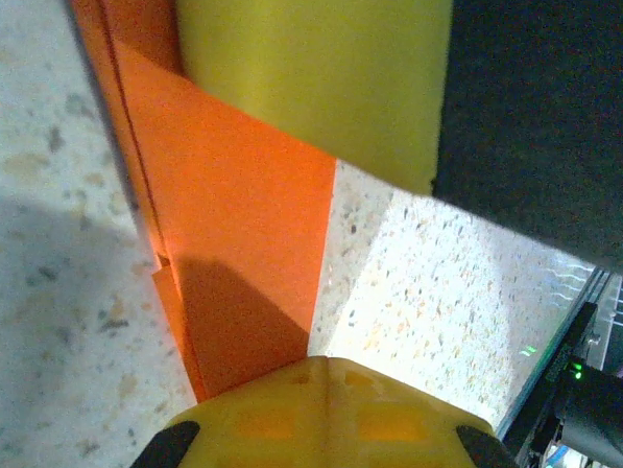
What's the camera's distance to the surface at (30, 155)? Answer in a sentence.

From where the picture was taken, the surface at (30, 155) is about 1.9 inches away.

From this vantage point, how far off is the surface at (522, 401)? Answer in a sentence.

Judging by eye, the surface at (522, 401) is 10.5 inches from the camera.

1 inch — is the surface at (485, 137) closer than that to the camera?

Nope.

